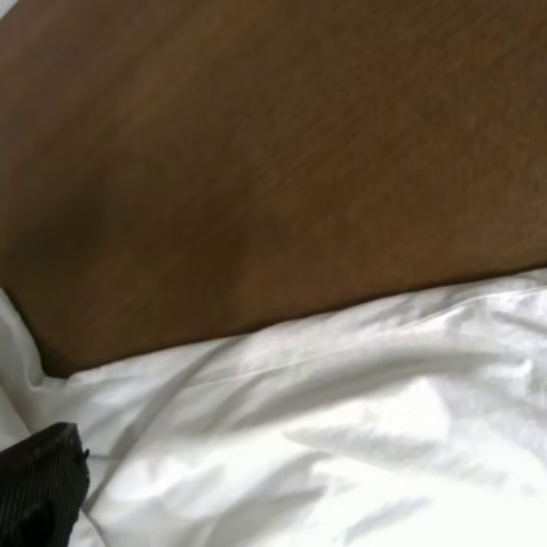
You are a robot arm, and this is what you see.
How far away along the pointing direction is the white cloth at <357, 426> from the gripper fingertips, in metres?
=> About 0.146 m
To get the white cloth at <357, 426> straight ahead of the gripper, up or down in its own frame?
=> Down
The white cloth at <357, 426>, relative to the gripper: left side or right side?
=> Right
